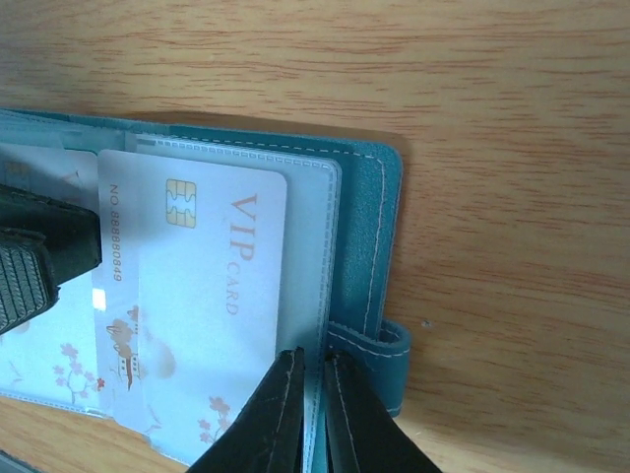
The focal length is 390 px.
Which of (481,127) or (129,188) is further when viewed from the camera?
(129,188)

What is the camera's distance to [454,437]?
95 mm

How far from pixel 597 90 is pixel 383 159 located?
4.0cm

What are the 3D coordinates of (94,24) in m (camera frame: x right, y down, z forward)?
(-0.061, -0.059, 0.107)

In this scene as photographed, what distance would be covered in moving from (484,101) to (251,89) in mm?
53

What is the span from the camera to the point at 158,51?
102mm

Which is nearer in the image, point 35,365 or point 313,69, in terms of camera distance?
point 313,69

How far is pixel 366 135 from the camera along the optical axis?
0.285 feet

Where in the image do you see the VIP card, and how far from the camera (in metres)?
(212, 295), 0.097 metres

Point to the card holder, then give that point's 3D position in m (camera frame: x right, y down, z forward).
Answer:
[367,226], at (0.012, -0.002, 0.087)

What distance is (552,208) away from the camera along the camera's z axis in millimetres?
77

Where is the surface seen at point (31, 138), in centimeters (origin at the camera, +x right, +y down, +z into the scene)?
(-7.9, -2.7, 10.8)

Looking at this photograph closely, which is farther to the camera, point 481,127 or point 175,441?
point 175,441

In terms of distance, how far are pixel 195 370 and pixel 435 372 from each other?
0.205 ft

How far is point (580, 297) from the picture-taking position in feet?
0.257

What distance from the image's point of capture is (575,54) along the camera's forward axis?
0.070 metres

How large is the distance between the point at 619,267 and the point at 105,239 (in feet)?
0.396

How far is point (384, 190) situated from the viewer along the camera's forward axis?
8.5cm

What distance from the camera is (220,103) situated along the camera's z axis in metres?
0.099
